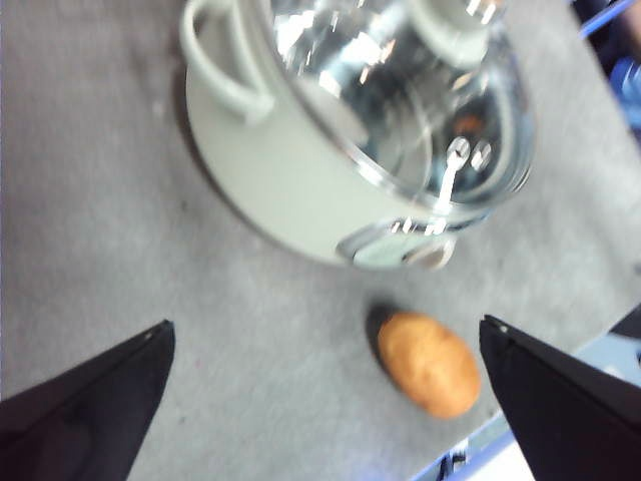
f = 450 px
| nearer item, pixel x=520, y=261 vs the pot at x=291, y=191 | the pot at x=291, y=191 |
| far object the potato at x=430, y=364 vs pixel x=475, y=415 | pixel x=475, y=415 |
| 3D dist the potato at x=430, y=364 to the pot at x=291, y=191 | 0.183 metres |
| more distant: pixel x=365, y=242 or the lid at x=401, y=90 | the lid at x=401, y=90 |
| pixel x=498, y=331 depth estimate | 0.121 metres |
